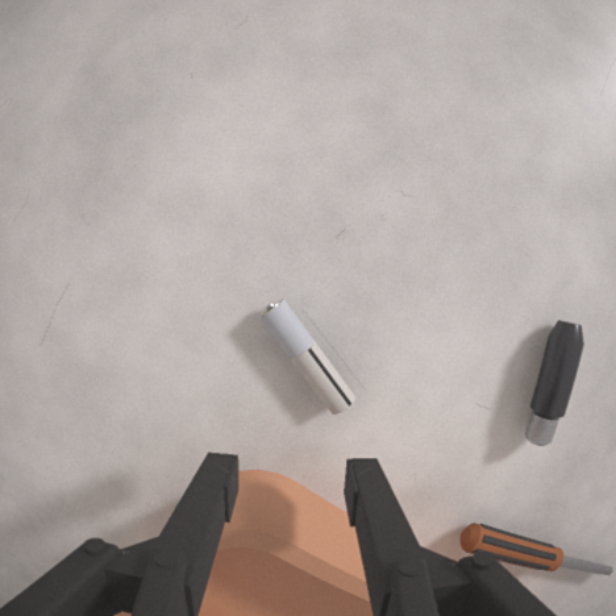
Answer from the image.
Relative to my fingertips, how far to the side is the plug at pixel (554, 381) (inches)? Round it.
4 inches to the right
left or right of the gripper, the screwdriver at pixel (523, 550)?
Right
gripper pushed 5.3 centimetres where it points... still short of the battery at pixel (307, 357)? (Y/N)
N
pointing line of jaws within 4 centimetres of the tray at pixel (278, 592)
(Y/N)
N
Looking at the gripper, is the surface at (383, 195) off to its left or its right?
Right
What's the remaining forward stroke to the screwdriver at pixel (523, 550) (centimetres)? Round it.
Approximately 2 centimetres
